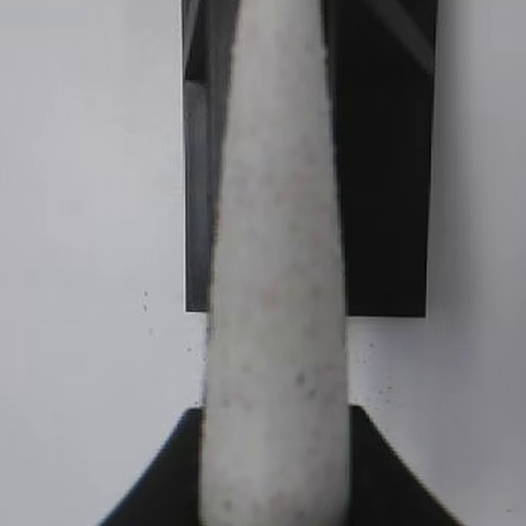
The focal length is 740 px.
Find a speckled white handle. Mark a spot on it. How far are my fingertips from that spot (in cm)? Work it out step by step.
Where the fingertips would meet: at (276, 466), depth ~ 12.1 cm
Speckled white handle: at (275, 475), depth ~ 8.6 cm
Ahead = object depth - fingertip depth = 8.6 - 12.1 = -3.5 cm
Right of the fingertips ~ 0.0 cm
Down from the fingertips ~ -0.6 cm
Straight-line distance = sqrt(ahead**2 + right**2 + down**2) = sqrt((-3.5)**2 + 0.0**2 + (-0.6)**2) = 3.6 cm
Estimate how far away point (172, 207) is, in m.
0.245
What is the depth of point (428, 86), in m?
0.228
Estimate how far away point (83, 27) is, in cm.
23.9
